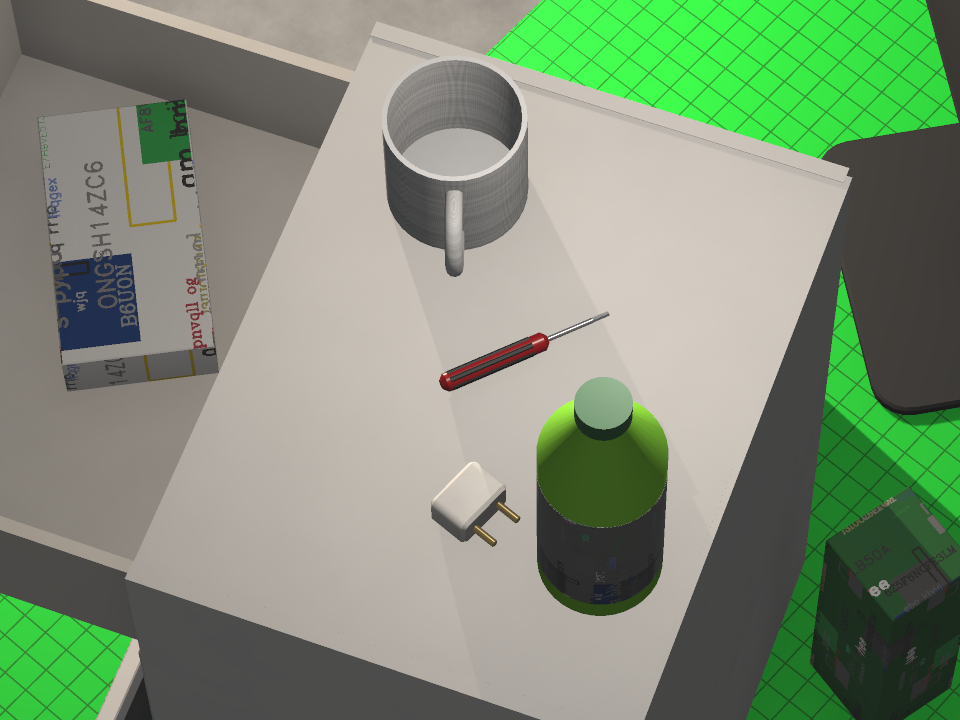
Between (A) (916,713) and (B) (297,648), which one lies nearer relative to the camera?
(B) (297,648)

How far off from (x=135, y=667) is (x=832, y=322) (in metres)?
0.510

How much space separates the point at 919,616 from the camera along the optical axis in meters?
2.688

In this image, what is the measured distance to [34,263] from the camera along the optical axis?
2.561m

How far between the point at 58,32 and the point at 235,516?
0.396 metres

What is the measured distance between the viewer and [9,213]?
8.456 feet

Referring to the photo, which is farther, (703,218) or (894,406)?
(894,406)

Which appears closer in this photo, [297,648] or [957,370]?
[297,648]

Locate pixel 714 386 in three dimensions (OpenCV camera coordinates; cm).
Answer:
(13.1, 1.5, 237.6)

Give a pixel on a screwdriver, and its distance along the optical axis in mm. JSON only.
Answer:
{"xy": [505, 357], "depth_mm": 2373}

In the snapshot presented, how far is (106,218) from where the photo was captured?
2534 millimetres

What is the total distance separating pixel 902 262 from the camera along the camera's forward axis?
2992 millimetres

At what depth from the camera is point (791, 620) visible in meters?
2.876

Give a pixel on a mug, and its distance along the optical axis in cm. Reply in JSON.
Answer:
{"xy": [455, 154], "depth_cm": 244.3}

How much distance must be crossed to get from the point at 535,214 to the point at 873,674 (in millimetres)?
488

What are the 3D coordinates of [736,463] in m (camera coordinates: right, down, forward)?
(0.142, 0.057, 2.353)

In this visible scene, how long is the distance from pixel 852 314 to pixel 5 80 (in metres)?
0.678

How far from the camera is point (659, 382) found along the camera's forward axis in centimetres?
237.7

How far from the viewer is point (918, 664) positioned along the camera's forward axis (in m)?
2.766
